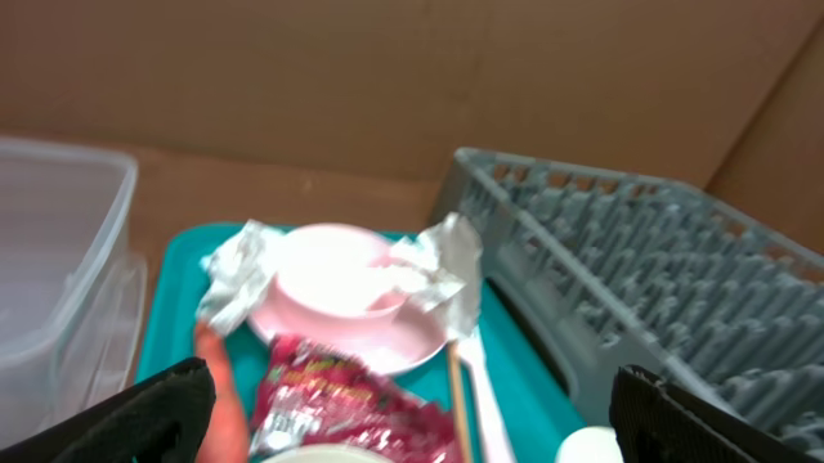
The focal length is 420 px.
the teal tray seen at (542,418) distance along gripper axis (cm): 16.0
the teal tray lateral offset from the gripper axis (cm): right by 10.3
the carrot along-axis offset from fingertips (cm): 8.0
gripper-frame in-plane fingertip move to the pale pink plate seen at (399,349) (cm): left by 1.1 / down by 16.1
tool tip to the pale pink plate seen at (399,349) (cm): 25.1
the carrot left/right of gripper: left
